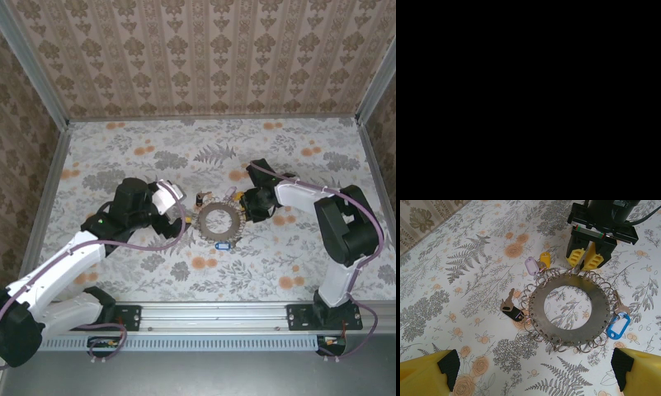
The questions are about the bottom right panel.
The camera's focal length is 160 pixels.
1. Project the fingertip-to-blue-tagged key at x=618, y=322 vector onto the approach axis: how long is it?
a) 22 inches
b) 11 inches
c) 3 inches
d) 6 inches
d) 6 inches
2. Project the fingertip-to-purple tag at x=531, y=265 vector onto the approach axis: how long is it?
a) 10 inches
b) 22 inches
a) 10 inches
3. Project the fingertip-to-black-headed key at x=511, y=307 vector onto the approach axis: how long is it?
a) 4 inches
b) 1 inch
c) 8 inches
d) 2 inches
c) 8 inches
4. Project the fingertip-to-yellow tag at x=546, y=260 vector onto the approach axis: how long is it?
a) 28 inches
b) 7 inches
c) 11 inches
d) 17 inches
c) 11 inches
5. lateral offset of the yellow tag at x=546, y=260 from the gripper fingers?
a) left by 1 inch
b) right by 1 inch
b) right by 1 inch
